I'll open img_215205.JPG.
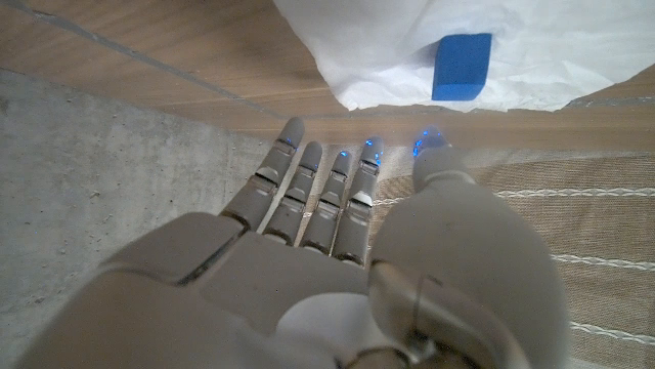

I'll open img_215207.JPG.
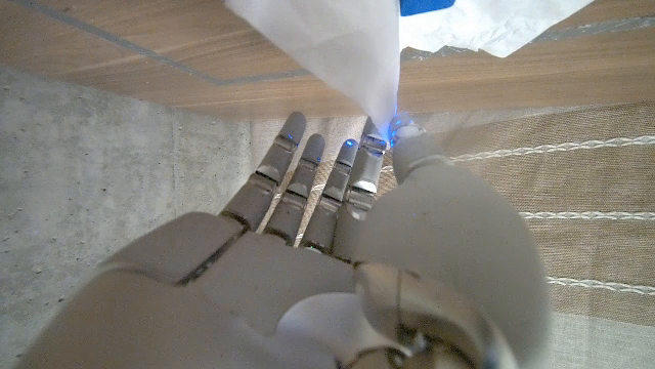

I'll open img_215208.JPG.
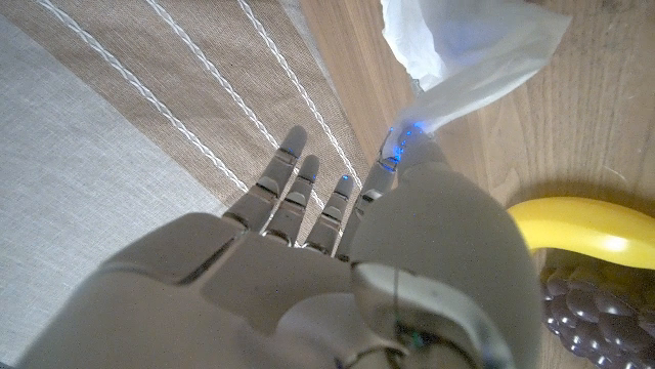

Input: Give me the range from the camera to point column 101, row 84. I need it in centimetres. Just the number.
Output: 36.0
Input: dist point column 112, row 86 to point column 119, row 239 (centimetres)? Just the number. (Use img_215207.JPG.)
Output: 24.3
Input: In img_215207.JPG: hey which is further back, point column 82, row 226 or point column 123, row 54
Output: point column 82, row 226
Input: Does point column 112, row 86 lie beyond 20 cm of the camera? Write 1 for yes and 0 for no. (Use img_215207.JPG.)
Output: 1
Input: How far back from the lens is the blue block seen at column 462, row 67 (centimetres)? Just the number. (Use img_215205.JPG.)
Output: 12.1
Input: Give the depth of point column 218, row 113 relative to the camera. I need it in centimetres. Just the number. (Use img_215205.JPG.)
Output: 37.4
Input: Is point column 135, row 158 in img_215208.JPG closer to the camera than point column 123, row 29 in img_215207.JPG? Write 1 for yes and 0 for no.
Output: 0
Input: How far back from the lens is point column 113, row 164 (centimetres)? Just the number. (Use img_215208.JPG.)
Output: 39.8
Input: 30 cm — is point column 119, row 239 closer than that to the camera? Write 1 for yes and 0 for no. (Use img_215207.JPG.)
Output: 0
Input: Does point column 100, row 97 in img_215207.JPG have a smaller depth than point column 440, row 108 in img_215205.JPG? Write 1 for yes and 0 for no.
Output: 0
